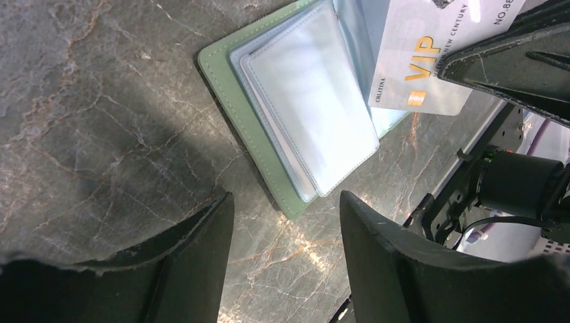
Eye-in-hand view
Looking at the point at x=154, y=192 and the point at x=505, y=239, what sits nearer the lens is the point at x=154, y=192.
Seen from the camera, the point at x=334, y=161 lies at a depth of 17.6 cm.
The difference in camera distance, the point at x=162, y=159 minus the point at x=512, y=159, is -15.7 cm.
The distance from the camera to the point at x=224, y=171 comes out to 14.8 cm.
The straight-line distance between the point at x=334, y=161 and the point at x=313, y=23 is 7.7 cm.
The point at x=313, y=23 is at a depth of 14.8 cm.
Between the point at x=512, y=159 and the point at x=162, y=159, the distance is 31.9 cm.
